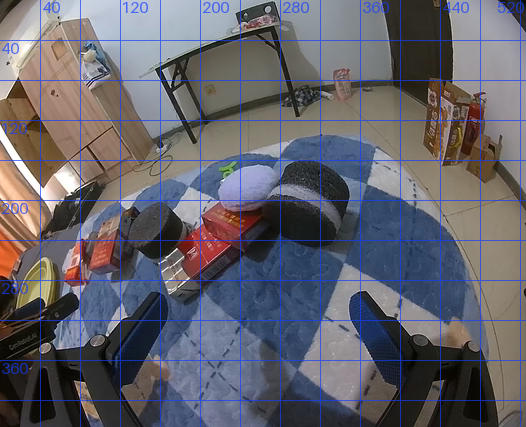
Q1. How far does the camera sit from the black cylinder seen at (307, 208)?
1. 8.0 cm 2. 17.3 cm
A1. 2.

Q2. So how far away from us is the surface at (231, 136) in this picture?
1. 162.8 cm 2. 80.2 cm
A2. 1.

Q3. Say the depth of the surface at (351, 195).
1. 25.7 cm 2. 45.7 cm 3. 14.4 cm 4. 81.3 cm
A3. 1.

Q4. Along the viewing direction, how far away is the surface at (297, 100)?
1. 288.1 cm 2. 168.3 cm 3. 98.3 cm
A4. 2.

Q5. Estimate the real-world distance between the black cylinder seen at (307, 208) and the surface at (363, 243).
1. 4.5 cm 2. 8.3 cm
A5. 2.

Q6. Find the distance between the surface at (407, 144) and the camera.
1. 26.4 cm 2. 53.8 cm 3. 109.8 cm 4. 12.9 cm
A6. 3.

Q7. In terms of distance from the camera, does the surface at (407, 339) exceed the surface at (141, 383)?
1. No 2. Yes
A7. 1.

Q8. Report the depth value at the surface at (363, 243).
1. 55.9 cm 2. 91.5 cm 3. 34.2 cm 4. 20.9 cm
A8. 4.

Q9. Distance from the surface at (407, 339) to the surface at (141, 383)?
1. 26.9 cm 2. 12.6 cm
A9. 1.

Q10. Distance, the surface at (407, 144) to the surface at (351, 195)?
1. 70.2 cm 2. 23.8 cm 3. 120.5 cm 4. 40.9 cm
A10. 3.

